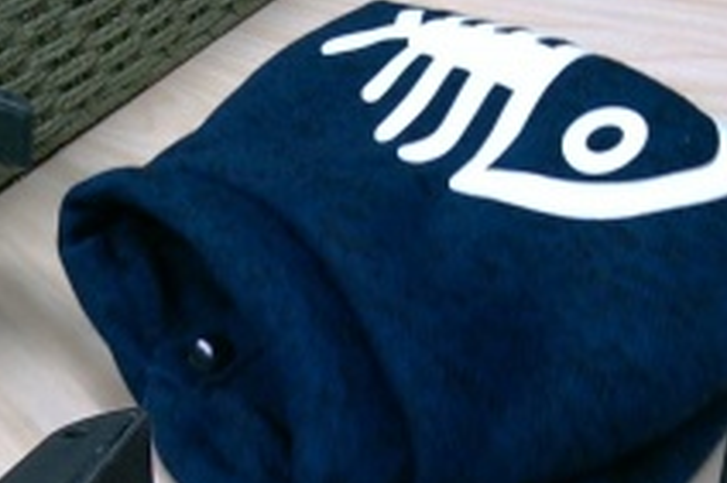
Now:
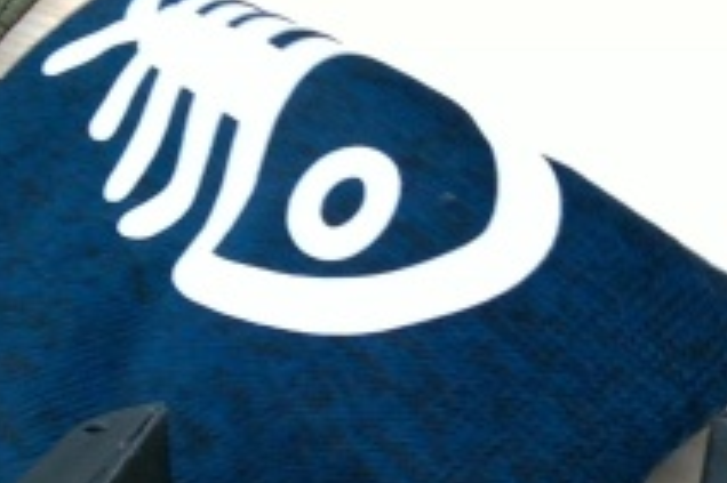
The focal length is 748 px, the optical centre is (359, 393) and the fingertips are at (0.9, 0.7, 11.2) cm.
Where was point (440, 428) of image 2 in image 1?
[681, 268]
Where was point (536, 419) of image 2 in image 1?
out of view
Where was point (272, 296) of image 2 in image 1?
[546, 192]
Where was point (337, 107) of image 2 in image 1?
[599, 83]
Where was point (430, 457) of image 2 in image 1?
[674, 284]
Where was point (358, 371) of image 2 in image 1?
[614, 238]
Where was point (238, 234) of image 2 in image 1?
[509, 158]
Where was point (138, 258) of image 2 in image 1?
[419, 172]
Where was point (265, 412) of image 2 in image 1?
[539, 261]
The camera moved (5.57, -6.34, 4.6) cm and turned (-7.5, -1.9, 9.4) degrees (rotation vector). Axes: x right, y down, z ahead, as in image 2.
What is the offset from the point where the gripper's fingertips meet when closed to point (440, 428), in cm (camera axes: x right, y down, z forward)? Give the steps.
Match in image 1: (681, 268)
Lens distortion: small
With the camera's turn undone = (681, 268) rotated by (7.5, 1.9, -9.4) degrees = (689, 106)
Disparity in y = 106 - 428 = -322 px
Pixels from centre = 106 - 393 = -287 px
Depth = (focal length * move down - pixels from centre * move ahead) / disparity = (748 * (-6.34) - (-287) * 4.6) / (-322) = (-4742.32 - (-1320.2)) / (-322) = -3422.12 / (-322) = 10.6 cm
Right of the camera = (x - centre x) * depth / focal length = (440 - 359) * 10.6 / 748 = 1.1 cm
Down from the camera = (y - centre y) * depth / focal length = (428 - 393) * 10.6 / 748 = 0.5 cm
Offset = (right, down, depth) - fingertips = (1.1, 0.5, 10.6) - (0.9, 0.7, 11.2) = (0.2, -0.2, -0.6) cm
Between the fingers? yes
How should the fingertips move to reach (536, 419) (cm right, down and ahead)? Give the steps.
Match in image 1: out of view, so can't triangulate
Depth ~ 10.2 cm
Right of the camera = (x - centre x) * depth / focal length = (536 - 359) * 10.2 / 748 = 2.4 cm
Down from the camera = (y - centre y) * depth / focal length = (419 - 393) * 10.2 / 748 = 0.4 cm
Offset = (right, down, depth) - fingertips = (2.4, 0.4, 10.2) - (0.9, 0.7, 11.2) = (1.5, -0.3, -1.0) cm
Between the fingers? yes
